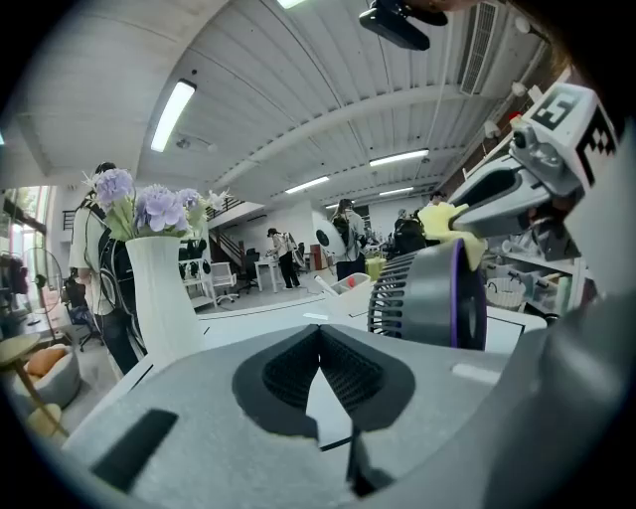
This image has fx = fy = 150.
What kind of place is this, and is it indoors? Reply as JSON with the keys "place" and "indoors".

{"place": "large open workspace", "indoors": true}

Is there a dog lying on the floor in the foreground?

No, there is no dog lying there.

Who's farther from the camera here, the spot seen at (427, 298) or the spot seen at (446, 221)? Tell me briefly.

The more distant is the spot seen at (446, 221).

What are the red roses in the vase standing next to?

The flowers in the vase are light purple rather than red roses, and they stand near a person on the left.

